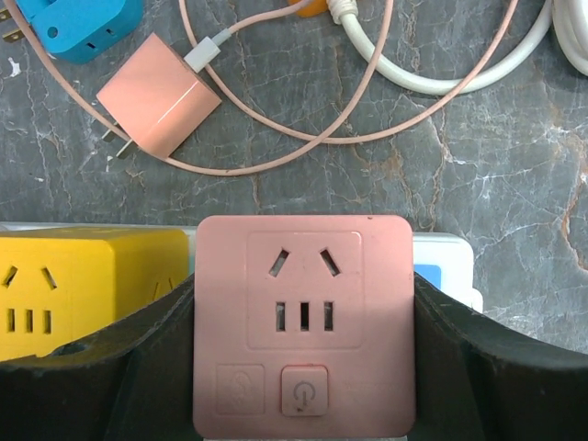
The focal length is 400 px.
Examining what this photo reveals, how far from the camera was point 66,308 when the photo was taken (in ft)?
0.43

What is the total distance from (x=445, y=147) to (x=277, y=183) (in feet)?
0.28

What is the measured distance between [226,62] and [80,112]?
86 millimetres

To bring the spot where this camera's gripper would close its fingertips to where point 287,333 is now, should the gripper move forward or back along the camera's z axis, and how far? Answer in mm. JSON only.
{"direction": "back", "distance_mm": 46}

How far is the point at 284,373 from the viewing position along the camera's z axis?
10.2cm

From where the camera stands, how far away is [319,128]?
0.20 meters

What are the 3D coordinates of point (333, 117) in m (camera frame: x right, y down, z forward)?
(0.020, -0.053, 0.201)

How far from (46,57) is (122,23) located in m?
0.05

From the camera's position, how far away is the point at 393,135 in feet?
0.65

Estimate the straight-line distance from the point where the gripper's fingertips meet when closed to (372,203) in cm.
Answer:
6.8

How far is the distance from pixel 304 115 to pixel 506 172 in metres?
0.10

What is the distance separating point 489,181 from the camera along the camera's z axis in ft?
0.63

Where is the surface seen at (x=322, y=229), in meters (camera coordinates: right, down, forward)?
(0.008, 0.002, 0.106)

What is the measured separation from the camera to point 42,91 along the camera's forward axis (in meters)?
0.23

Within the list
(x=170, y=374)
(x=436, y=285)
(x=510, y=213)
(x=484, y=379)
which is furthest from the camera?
(x=510, y=213)

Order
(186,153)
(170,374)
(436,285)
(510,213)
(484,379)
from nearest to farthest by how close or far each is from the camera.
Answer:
(484,379)
(170,374)
(436,285)
(510,213)
(186,153)

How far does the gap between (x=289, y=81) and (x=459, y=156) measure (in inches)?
3.69

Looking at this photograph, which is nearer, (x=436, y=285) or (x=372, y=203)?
(x=436, y=285)

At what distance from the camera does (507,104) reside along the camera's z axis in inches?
7.41

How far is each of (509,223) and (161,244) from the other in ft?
0.53

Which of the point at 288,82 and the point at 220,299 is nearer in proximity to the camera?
the point at 220,299

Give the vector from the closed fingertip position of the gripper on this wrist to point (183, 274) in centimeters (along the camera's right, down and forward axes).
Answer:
(-5.6, 0.6, 3.8)

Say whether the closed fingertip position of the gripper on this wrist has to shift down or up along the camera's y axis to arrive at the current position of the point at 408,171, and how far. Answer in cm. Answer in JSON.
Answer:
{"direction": "up", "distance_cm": 4.4}

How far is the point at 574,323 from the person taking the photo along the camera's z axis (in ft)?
0.61

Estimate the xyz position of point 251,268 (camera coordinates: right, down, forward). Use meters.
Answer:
(-0.011, 0.013, 0.106)

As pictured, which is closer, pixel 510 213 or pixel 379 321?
pixel 379 321

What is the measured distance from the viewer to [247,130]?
0.684ft
